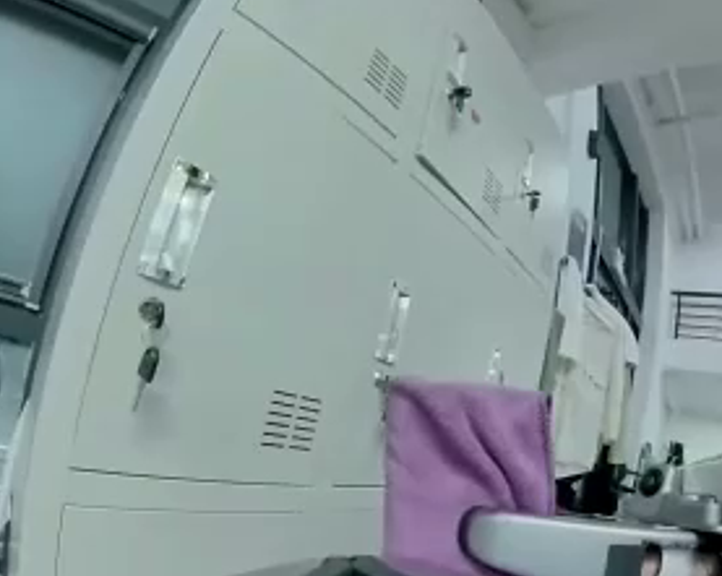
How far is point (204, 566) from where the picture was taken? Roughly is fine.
31 cm.
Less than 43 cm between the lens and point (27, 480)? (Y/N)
Y.
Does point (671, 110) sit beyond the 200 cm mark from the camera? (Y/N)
Y.
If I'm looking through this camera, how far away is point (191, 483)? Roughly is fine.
32 cm.
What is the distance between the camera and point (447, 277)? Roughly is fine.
60 cm.
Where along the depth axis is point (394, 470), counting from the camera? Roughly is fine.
15 cm.
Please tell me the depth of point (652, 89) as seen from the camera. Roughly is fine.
382 cm.
